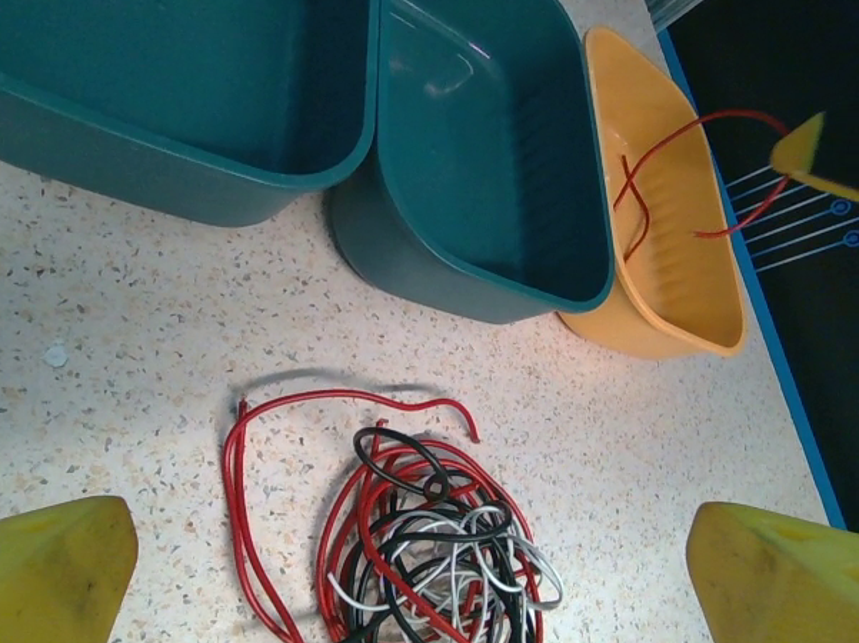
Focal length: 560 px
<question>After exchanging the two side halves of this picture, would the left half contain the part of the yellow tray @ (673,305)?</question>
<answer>yes</answer>
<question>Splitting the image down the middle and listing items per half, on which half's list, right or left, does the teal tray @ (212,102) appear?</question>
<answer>left</answer>
